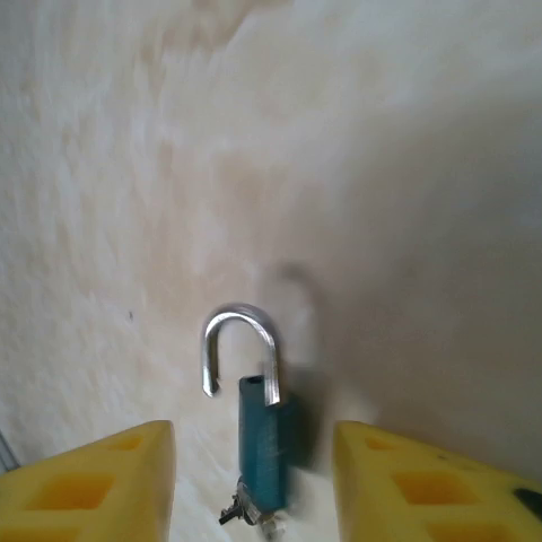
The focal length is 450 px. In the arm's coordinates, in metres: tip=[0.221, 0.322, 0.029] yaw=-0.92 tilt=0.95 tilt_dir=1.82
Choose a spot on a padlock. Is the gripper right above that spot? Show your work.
Padlock: at (262, 452)
Where the gripper would land: (323, 416)
Offset right in the image ≈ -0.009 m
Offset up in the image ≈ -0.008 m
Image right, in the arm's axes = (cos(yaw), sin(yaw)) = (cos(-0.92), sin(-0.92)) = (0.606, -0.796)
Image up, in the arm's axes = (-sin(yaw), cos(yaw)) = (0.796, 0.606)
Move = offset right × image right + offset up × image up = -0.009 × (0.606, -0.796) + (-0.008) × (0.796, 0.606) = (-0.012, 0.002) m
New position = tip + move = (0.221, 0.322) + (-0.012, 0.002) = (0.209, 0.324) m
Length of the move = √((-0.012)² + 0.002²) = 0.012 m
Lined up (within 0.02 m)? 0.012 < 0.02, so yes
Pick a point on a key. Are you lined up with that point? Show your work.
Key: at (251, 514)
Where the gripper would land: (323, 416)
Offset right in the image ≈ -0.011 m
Offset up in the image ≈ -0.027 m
Image right, in the arm's axes = (cos(yaw), sin(yaw)) = (cos(-0.92), sin(-0.92)) = (0.606, -0.796)
Image up, in the arm's axes = (-sin(yaw), cos(yaw)) = (0.796, 0.606)
Move = offset right × image right + offset up × image up = -0.011 × (0.606, -0.796) + (-0.027) × (0.796, 0.606) = (-0.028, -0.008) m
New position = tip + move = (0.221, 0.322) + (-0.028, -0.008) = (0.193, 0.314) m
Length of the move = √((-0.028)² + (-0.008)²) = 0.029 m
Lined up (within 0.02 m)? 0.029 ≥ 0.02, so no
